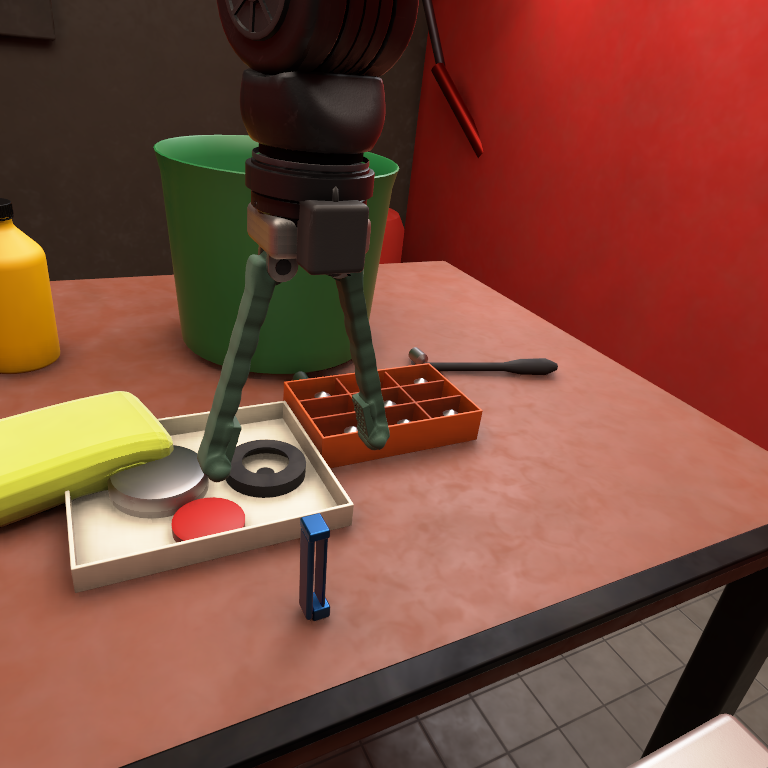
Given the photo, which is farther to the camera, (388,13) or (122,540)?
(122,540)

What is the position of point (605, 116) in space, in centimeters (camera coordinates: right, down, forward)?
(71.4, -86.3, 201.4)

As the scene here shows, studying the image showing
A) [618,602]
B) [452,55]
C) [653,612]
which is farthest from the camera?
[452,55]

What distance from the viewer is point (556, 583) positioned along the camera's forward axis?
23.85 inches

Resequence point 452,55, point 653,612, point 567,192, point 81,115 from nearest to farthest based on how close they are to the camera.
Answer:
1. point 653,612
2. point 567,192
3. point 81,115
4. point 452,55

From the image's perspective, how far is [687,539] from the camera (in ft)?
2.25

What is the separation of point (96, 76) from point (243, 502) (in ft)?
7.57

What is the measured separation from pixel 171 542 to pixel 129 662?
0.424 ft

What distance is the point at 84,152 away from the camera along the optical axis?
2.44 m

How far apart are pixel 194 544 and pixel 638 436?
61.5 centimetres

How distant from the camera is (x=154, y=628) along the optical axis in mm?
513

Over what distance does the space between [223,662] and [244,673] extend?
0.02 m

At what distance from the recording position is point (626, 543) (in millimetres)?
669

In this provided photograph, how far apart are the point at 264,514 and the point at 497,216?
216.9 centimetres

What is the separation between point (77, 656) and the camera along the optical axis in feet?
1.59

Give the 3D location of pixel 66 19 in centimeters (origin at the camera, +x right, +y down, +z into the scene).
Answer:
(-113.0, -129.7, 222.2)

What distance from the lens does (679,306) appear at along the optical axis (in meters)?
1.86

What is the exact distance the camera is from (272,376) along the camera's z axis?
91.7 centimetres

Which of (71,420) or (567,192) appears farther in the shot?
(567,192)

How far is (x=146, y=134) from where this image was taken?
8.217 feet

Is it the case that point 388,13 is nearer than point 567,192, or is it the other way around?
point 388,13

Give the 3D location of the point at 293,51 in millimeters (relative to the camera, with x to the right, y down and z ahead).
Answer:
(-40, -147, 277)

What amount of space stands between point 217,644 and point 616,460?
0.55 metres
